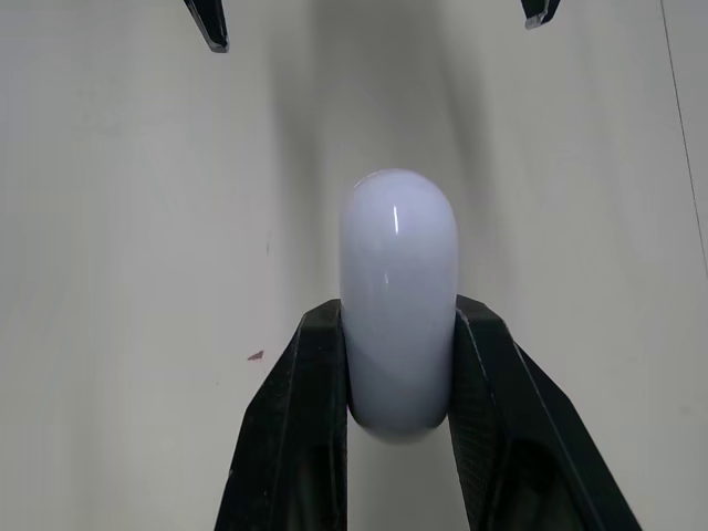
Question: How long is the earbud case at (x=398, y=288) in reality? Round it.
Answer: I'd say 2 inches.

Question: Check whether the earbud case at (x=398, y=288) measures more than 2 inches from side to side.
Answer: no

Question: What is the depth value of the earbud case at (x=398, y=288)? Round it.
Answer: Roughly 3 inches.

